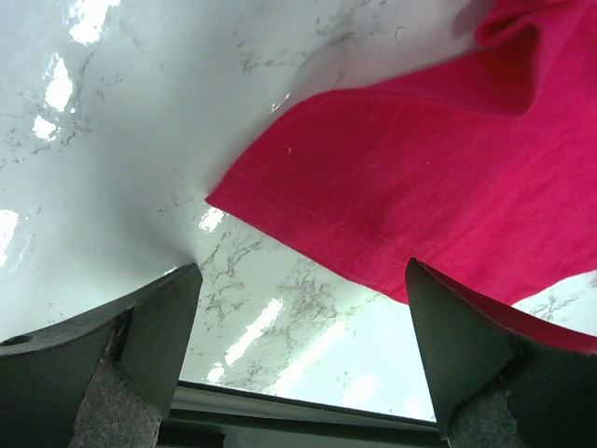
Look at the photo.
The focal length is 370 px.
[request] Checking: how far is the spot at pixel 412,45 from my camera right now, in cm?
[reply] 12.1 centimeters
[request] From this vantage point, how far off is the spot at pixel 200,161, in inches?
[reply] 4.9 inches
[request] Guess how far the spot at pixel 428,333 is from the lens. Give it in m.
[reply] 0.122 meters
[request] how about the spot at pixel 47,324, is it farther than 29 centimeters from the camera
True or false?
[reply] false
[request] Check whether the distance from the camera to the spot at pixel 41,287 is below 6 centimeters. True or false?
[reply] false
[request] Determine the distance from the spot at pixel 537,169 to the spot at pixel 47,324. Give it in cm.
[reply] 22.1 centimeters
